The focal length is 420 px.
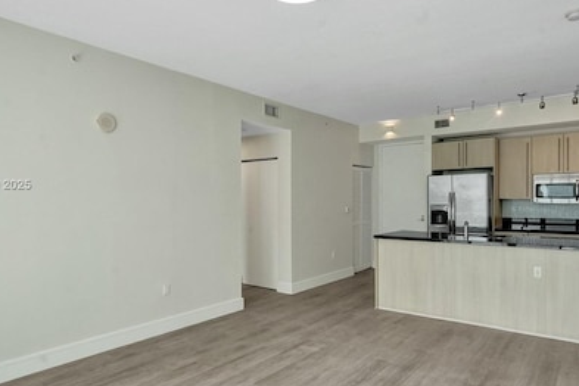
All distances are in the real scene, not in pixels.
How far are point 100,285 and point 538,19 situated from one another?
14.0 ft

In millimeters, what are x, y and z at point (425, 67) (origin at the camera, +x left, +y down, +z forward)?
(-1399, -1295, 4209)

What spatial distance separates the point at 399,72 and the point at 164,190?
9.14 feet

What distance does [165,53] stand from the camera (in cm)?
400

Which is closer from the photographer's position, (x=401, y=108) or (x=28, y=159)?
(x=28, y=159)

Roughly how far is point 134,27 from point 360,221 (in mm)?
5249

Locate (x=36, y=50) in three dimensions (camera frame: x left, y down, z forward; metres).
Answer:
(2.04, -1.15, 3.51)

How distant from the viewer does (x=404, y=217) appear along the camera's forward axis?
752 cm

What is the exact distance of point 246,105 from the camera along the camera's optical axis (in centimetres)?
536

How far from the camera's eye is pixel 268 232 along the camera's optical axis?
642cm

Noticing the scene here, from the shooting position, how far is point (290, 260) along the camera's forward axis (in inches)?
240

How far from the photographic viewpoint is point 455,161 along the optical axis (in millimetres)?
6427

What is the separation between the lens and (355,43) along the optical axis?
3.61 meters

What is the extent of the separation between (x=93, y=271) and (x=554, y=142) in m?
5.96

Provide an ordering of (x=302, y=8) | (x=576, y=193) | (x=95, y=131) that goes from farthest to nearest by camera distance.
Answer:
(x=576, y=193) → (x=95, y=131) → (x=302, y=8)

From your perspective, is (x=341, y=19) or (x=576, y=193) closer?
(x=341, y=19)

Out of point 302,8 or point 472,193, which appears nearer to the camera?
point 302,8

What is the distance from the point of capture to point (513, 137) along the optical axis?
617 centimetres

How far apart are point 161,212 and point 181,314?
1132 mm

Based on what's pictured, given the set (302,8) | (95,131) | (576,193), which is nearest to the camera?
(302,8)

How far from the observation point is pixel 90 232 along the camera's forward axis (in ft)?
12.7

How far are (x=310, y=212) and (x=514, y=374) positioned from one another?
3679 mm

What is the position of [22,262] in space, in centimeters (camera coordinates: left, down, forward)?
(208, 55, 345)
